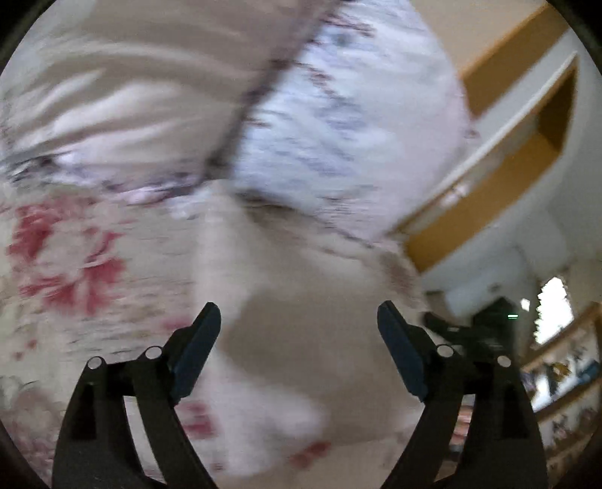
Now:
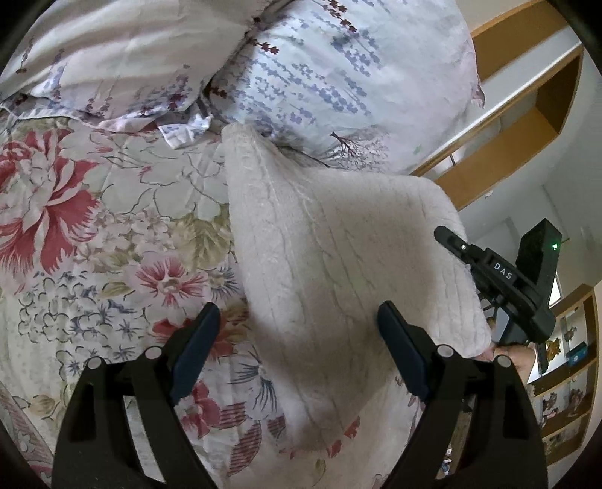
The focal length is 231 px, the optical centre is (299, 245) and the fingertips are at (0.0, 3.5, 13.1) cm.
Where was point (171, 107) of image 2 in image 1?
[180, 183]
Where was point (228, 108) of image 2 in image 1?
[229, 179]
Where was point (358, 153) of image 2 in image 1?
[349, 210]
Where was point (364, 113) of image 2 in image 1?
[351, 175]
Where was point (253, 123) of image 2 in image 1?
[251, 192]
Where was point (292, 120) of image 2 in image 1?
[285, 187]
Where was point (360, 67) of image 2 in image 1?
[346, 134]
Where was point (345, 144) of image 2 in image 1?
[337, 203]
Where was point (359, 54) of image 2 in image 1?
[345, 121]
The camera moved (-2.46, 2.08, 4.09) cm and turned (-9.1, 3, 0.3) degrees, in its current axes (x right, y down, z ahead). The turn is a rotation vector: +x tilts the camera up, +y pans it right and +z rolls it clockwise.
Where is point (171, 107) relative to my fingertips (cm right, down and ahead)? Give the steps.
Same point in image 1: (180, 183)
Lens distortion: too large to triangulate
Estimated depth ≈ 14.4 cm
Right of the camera ≈ -10.6 cm
Down from the camera ≈ -11.5 cm
Offset = (right, down, depth) - fingertips = (-10.6, -11.5, 14.4) - (0.0, 3.5, 13.1) = (-10.6, -15.0, 1.3) cm
Between the fingers? no
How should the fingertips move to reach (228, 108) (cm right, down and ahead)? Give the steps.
Same point in image 1: (229, 179)
Lens distortion: too large to triangulate
Estimated depth ≈ 19.7 cm
Right of the camera ≈ -7.2 cm
Down from the camera ≈ -14.0 cm
Offset = (right, down, depth) - fingertips = (-7.2, -14.0, 19.7) - (0.0, 3.5, 13.1) = (-7.2, -17.5, 6.6) cm
Between the fingers? no
